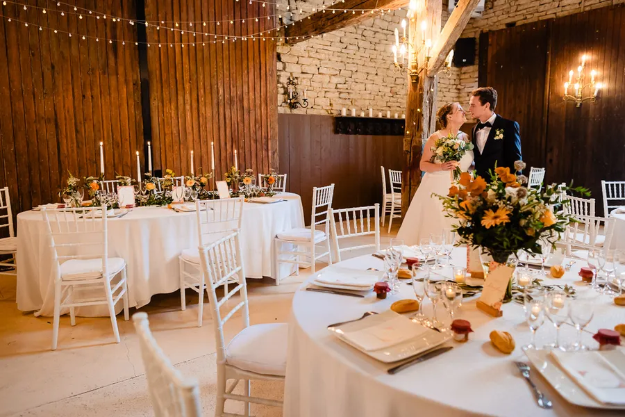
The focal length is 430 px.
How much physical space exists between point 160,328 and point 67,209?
1103 millimetres

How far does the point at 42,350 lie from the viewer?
2.95 meters

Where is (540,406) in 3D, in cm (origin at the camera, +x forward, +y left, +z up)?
(98, -52, -45)

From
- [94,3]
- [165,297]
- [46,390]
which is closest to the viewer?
[46,390]

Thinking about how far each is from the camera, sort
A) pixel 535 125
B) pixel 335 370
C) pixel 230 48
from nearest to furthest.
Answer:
pixel 335 370, pixel 230 48, pixel 535 125

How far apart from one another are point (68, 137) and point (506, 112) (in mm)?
7223

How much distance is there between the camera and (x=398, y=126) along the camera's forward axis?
8188 millimetres

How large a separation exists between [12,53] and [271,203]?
3.45m

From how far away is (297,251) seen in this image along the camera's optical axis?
4.57 metres

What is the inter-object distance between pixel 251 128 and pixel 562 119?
17.1 feet

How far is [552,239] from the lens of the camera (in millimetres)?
2027

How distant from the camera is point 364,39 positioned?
7.61 metres

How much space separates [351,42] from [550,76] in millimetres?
3435

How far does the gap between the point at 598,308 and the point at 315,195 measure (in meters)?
3.00

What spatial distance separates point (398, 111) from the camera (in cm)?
824

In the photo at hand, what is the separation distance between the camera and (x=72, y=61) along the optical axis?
206 inches

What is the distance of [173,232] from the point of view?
3693 millimetres

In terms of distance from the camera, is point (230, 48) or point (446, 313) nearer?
point (446, 313)

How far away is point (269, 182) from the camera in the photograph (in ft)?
15.7

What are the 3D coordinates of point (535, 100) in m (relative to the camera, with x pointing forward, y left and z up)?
(7.61, -3.92, 1.90)

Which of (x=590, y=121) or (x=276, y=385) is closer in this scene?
(x=276, y=385)

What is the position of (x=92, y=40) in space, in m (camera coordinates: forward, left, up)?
(5.33, 2.72, 2.07)
